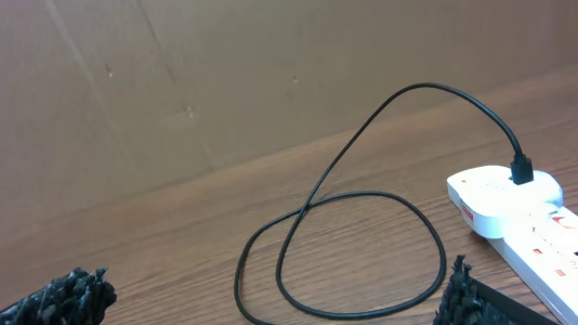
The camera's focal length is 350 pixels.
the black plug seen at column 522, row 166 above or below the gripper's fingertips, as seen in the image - Above.
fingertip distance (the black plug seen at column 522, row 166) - 259 mm.
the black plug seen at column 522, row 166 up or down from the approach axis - Down.
